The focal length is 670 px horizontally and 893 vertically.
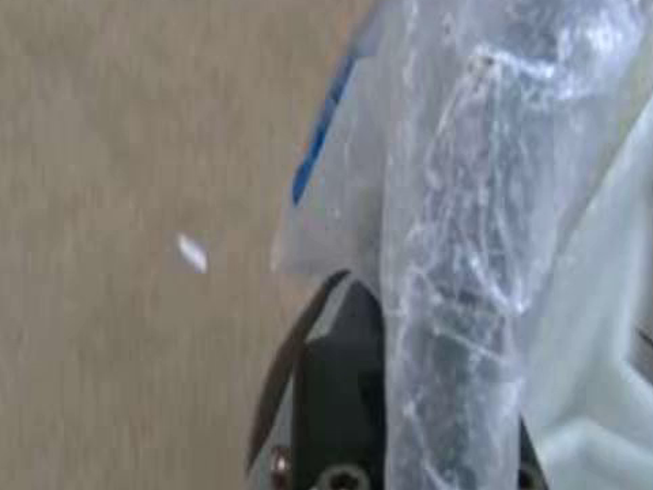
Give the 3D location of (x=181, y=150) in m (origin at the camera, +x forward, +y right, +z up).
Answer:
(0.538, -0.116, 0.056)

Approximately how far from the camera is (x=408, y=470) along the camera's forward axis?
3.69 inches

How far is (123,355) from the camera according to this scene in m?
0.444

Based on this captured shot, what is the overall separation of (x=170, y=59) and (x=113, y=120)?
0.070 meters

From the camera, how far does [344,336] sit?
127 mm

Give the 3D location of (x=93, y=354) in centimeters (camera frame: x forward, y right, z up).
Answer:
(44.1, -15.7, -5.6)

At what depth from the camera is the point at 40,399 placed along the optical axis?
0.420 m

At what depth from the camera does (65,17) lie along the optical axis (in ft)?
1.924

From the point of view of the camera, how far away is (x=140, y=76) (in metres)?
0.570

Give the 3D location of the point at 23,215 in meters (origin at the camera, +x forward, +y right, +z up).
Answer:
(0.487, -0.222, 0.015)

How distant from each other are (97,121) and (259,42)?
6.04 inches

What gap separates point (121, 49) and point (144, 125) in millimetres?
72

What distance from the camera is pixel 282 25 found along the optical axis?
2.016 feet

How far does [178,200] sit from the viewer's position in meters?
0.512

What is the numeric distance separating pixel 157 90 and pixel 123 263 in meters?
0.137

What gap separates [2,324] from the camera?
439 millimetres

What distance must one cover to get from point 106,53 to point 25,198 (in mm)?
131
